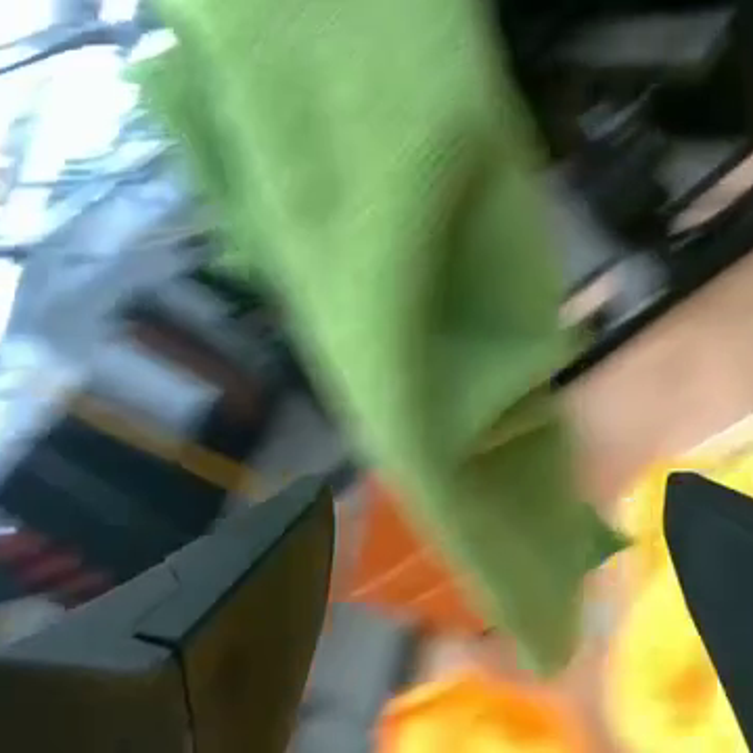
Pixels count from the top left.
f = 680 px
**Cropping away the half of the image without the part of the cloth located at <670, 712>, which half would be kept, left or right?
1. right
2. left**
1

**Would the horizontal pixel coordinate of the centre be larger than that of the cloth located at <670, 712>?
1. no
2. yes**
1

